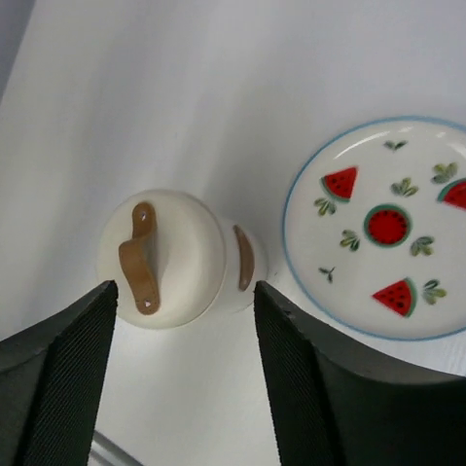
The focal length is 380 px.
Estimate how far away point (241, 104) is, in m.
0.441
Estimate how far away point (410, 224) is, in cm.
35.3
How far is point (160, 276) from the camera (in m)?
0.271
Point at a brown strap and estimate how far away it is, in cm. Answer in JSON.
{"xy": [135, 252], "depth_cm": 26.1}
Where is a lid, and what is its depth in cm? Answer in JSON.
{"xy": [176, 258], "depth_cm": 26.9}
